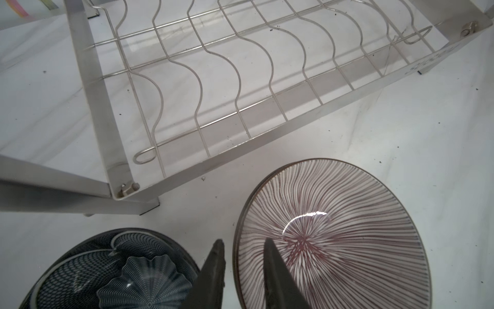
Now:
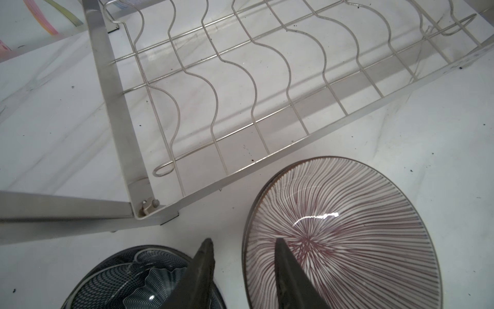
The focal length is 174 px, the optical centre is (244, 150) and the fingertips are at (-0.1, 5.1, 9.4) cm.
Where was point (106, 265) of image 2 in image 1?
[79, 250]
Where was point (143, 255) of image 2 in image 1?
[121, 240]
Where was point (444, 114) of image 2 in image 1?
[407, 112]
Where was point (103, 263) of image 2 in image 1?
[76, 248]
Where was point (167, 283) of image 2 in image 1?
[145, 271]
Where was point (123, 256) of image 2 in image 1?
[98, 240]
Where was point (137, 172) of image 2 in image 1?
[117, 159]
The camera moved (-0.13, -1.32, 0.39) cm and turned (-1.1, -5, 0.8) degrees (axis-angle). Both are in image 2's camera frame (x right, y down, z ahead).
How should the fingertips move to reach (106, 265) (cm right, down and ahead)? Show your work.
Match in image 1: (79, 250)
Lens distortion: small
Without the rotation = (79, 250) rotated by (1.1, 5, -0.8) degrees = (108, 241)
Disparity in y = 241 - 265 = -24 px
Pixels from centre = 241 - 150 = 91 px
Depth = (focal length × move down - pixels from centre × move ahead) / disparity = (174 × (-1.32) - 91 × 0.39) / (-24) = (-229.68 - 35.49) / (-24) = -265.17 / (-24) = 11.0 cm
Right of the camera ≈ -8.8 cm
Down from the camera ≈ 6.8 cm
Offset = (right, down, depth) - fingertips = (-8.8, 6.8, 11.0) - (-0.1, 5.1, 9.4) = (-8.7, 1.7, 1.6) cm
Would closing now pinch that exact spot? no
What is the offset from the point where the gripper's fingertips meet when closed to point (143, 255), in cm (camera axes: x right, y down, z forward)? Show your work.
Match in image 1: (121, 240)
Lens distortion: small
Without the rotation = (121, 240) rotated by (1.1, 5, -0.8) degrees = (145, 233)
Disparity in y = 233 - 255 = -22 px
Pixels from centre = 233 - 150 = 83 px
Depth = (focal length × move down - pixels from centre × move ahead) / disparity = (174 × (-1.32) - 83 × 0.39) / (-22) = (-229.68 - 32.37) / (-22) = -262.05 / (-22) = 11.9 cm
Right of the camera ≈ -7.0 cm
Down from the camera ≈ 6.8 cm
Offset = (right, down, depth) - fingertips = (-7.0, 6.8, 11.9) - (-0.1, 5.1, 9.4) = (-6.9, 1.7, 2.5) cm
Would closing now pinch that exact spot? no
